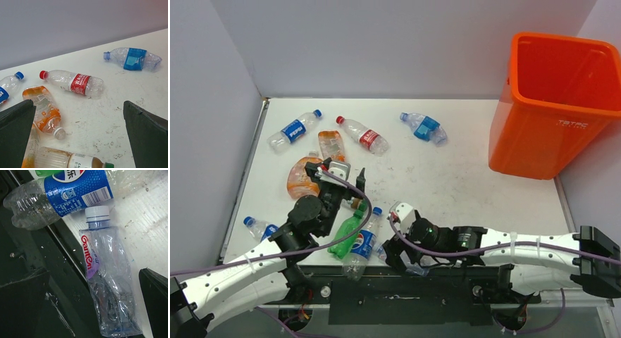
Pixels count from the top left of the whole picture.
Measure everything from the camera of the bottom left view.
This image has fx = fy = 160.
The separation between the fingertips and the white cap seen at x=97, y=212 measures 8cm.
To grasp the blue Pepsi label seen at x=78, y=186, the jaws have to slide left.
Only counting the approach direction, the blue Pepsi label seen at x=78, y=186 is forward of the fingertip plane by 10cm.
